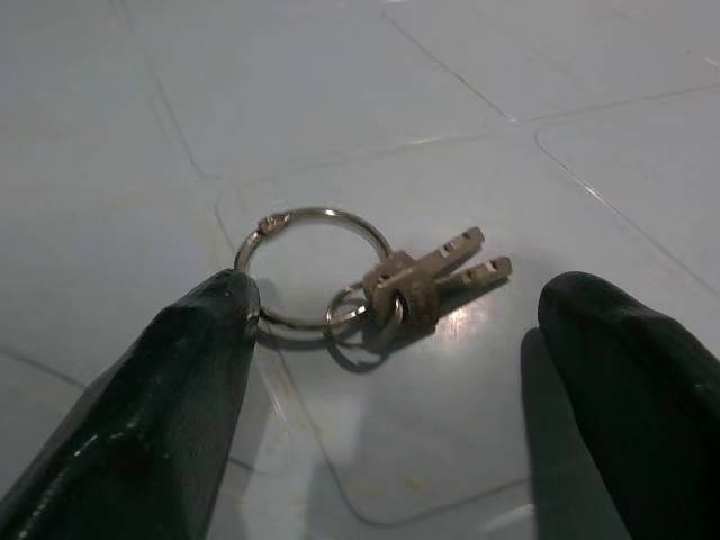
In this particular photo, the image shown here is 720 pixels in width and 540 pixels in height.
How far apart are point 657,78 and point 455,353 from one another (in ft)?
0.538

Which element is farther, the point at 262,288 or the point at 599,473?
the point at 262,288

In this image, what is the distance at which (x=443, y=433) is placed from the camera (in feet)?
0.310

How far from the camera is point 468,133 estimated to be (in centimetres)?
16.1

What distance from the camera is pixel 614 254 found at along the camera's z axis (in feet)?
0.413

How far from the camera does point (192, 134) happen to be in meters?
0.157

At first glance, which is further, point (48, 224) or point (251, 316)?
point (48, 224)

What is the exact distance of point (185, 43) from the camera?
19.8 centimetres

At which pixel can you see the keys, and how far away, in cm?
[416,288], 10.8 cm

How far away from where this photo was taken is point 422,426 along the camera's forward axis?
0.095 meters

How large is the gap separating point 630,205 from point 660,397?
0.307ft

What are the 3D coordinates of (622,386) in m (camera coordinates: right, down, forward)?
(0.043, 0.019, 0.073)

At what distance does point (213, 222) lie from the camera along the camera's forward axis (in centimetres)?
13.0

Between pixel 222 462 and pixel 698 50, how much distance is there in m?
0.253

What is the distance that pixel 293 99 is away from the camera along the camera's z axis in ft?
0.564

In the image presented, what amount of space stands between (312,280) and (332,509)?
0.172 feet

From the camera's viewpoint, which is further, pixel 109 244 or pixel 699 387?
pixel 109 244

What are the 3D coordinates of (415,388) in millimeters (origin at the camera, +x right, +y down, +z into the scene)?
(13, 27, 101)
